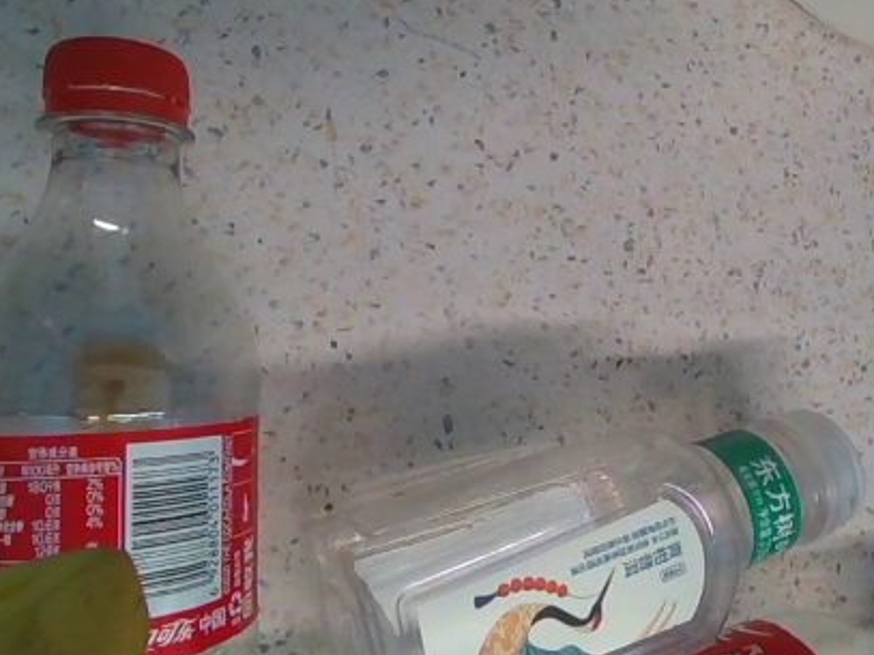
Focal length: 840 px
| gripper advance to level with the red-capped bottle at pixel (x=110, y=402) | 6.6 centimeters |
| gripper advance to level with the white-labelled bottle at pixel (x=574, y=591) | 7.8 centimeters |
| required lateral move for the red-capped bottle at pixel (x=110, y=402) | left |
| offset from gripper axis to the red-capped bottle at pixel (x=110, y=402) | left 8.7 centimeters, then down 2.0 centimeters |
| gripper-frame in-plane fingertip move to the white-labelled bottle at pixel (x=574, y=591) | right 0.5 centimeters, then down 8.1 centimeters |
